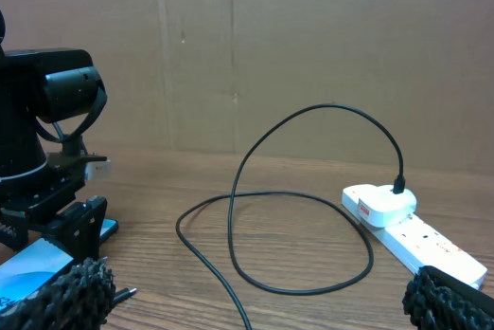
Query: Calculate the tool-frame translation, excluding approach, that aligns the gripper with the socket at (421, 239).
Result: right by 0.180 meters, down by 0.154 meters
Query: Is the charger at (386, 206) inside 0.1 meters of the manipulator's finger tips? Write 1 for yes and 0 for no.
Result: 0
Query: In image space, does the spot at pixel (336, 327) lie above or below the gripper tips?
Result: below
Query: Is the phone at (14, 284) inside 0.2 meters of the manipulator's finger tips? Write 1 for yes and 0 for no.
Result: 0
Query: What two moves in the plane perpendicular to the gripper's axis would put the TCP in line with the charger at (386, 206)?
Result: right by 0.145 meters, down by 0.128 meters
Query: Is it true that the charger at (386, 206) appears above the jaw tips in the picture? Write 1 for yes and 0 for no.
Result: 1
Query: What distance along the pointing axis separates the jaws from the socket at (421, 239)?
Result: 0.220 meters
